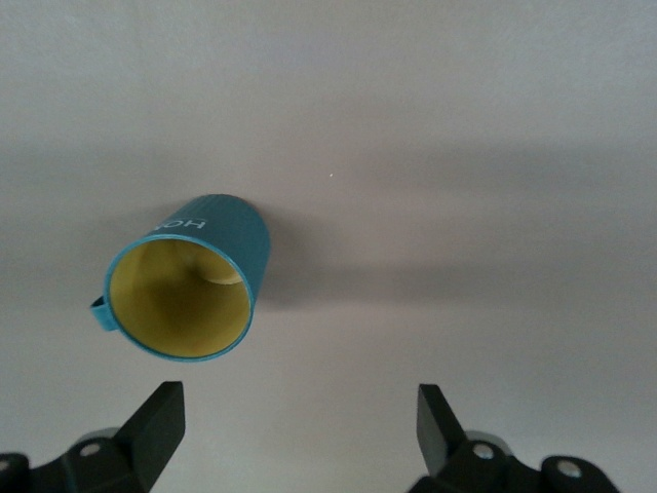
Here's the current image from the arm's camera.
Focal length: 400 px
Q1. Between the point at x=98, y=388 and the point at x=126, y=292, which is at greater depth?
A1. The point at x=98, y=388

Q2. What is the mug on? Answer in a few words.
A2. a plain, pale surface

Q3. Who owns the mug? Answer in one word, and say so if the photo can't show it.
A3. Unknown

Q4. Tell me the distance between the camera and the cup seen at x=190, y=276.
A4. 31.6 cm

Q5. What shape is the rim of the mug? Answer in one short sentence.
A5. The rim of the mug is round.

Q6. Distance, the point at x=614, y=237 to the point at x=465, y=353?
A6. 15.3 cm

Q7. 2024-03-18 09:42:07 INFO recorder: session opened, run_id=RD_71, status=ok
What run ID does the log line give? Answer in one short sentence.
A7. The run ID is RD_71.

